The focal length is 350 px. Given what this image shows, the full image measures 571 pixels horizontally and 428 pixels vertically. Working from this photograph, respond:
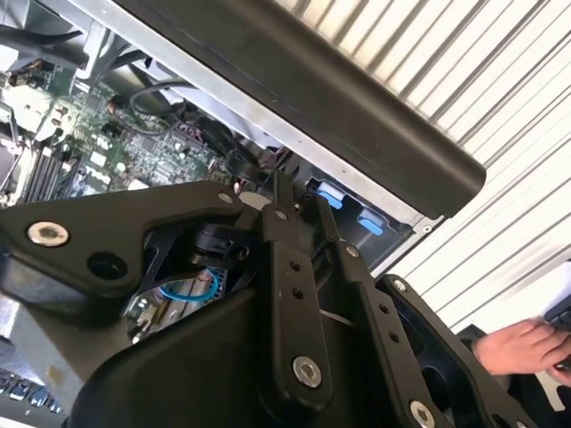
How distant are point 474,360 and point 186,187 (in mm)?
94

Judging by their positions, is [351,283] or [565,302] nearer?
[351,283]

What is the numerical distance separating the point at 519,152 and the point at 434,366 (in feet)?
1.04

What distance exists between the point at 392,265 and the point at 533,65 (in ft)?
0.75

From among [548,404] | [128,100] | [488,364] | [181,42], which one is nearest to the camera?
[181,42]

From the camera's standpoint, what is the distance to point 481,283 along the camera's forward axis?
427 mm

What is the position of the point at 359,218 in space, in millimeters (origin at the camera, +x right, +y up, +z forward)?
(45, -3, 212)

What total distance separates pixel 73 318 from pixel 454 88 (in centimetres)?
33.7

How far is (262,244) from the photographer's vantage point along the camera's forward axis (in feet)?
0.34

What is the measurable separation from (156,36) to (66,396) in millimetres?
147

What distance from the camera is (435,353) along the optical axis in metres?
0.10

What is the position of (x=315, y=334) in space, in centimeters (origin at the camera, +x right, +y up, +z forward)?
(0.7, -2.6, 7.5)

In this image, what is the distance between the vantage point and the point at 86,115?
1.093 feet

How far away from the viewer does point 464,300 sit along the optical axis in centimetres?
44.4

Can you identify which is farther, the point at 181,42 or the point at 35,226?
the point at 181,42

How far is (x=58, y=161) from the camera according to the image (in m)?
0.34

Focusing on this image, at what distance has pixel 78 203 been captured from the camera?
7.9 cm

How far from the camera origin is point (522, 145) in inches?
13.09

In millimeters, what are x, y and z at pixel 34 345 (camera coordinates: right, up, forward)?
(-47, -25, 65)

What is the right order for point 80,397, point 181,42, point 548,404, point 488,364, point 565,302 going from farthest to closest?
1. point 548,404
2. point 488,364
3. point 565,302
4. point 181,42
5. point 80,397

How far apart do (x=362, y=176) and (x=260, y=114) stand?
0.203 ft

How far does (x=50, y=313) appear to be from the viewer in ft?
0.21

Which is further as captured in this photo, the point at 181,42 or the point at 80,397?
the point at 181,42
